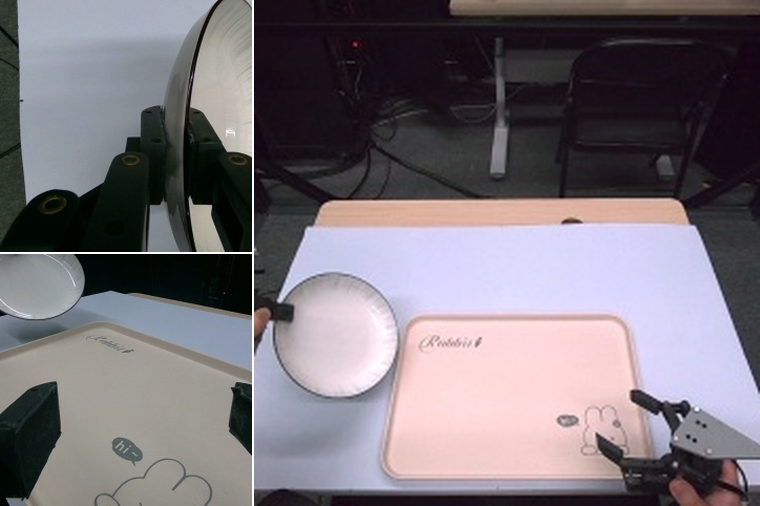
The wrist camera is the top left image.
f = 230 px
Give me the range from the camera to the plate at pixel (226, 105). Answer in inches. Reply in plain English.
The distance between the lens and the plate at pixel (226, 105) is 7.2 in.
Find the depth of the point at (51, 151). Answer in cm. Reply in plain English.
Seen from the camera, the point at (51, 151) lies at a depth of 24.3 cm.
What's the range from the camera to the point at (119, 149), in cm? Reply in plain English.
From the viewpoint of this photo, the point at (119, 149) is 24.4 cm away.
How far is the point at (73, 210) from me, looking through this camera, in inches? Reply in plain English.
The point at (73, 210) appears at a camera distance of 2.4 in.
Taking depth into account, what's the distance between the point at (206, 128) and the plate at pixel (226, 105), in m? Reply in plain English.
The vector from the point at (206, 128) to the plate at pixel (226, 105) has a length of 0.108 m.
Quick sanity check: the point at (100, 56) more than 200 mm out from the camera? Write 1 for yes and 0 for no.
1
